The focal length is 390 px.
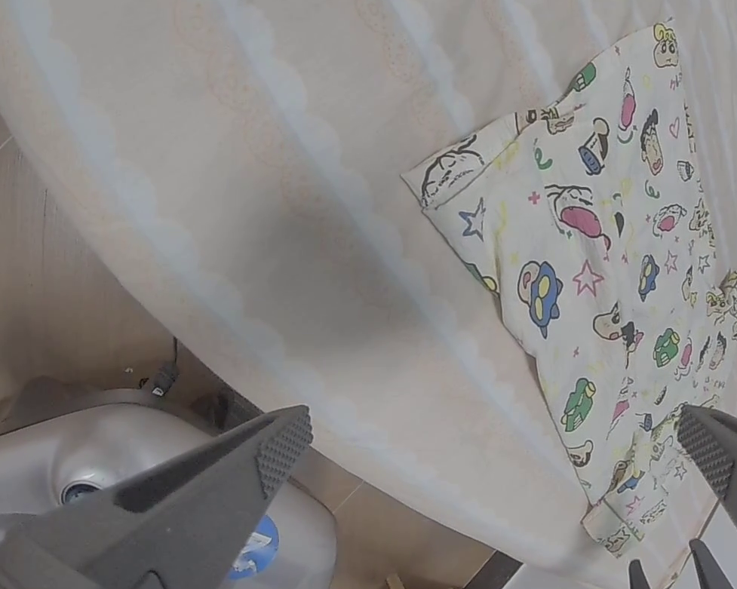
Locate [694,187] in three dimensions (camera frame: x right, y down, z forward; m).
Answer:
(0.346, -0.108, 0.313)

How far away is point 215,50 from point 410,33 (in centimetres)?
9.6

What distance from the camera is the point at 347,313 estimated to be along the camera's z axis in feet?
0.665

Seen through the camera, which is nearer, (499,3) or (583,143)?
(499,3)

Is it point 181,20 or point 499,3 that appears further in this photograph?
point 499,3

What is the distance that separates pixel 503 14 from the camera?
18.9cm

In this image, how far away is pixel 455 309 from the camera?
0.745ft

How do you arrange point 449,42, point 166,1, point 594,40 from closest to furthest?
1. point 166,1
2. point 449,42
3. point 594,40

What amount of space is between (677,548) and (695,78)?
3.149 ft

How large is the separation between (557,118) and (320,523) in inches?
20.29

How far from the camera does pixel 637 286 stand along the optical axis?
308 millimetres

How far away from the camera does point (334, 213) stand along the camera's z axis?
0.611ft

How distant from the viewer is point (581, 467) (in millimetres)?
322

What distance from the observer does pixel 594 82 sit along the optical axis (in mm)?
223

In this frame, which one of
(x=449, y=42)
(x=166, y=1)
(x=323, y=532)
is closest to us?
(x=166, y=1)

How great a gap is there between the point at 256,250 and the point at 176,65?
8.4 centimetres

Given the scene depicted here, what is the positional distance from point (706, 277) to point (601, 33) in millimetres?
355

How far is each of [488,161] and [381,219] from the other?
0.210 ft

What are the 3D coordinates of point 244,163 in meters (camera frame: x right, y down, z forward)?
(-0.055, -0.054, 0.166)

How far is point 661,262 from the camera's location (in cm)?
32.2

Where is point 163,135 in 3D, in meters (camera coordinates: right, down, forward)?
(-0.087, -0.060, 0.151)

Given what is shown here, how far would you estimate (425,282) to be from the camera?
0.705 ft

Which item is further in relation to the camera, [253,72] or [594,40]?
[594,40]
